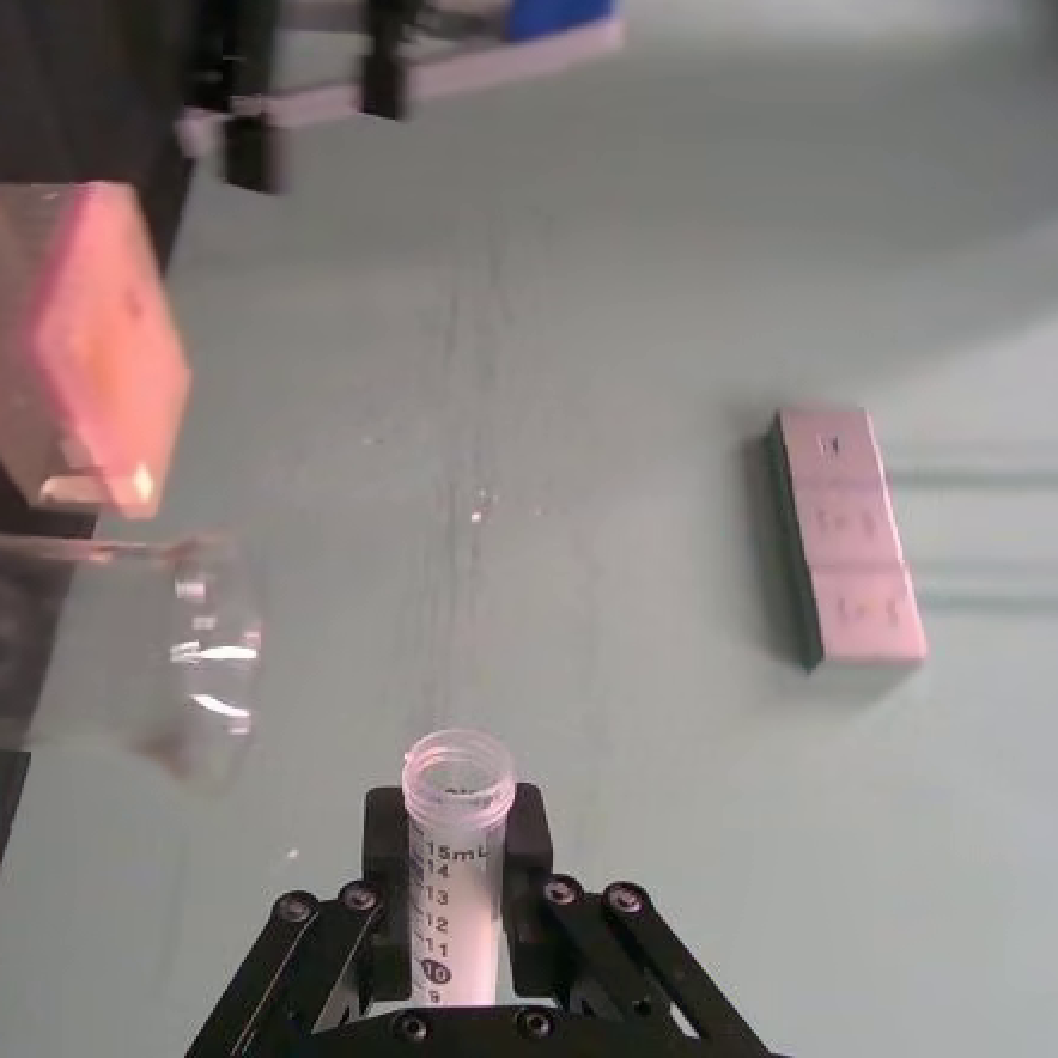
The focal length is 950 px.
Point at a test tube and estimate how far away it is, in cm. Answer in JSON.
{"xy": [458, 771], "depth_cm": 15.0}
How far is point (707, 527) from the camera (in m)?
0.869
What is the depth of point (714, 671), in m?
0.798
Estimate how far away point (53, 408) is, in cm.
34.5
